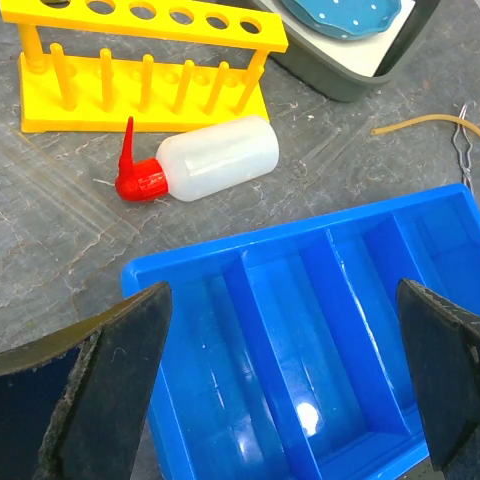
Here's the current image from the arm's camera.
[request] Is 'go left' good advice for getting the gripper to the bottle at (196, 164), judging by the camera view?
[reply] yes
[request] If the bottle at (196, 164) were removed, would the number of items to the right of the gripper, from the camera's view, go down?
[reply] no
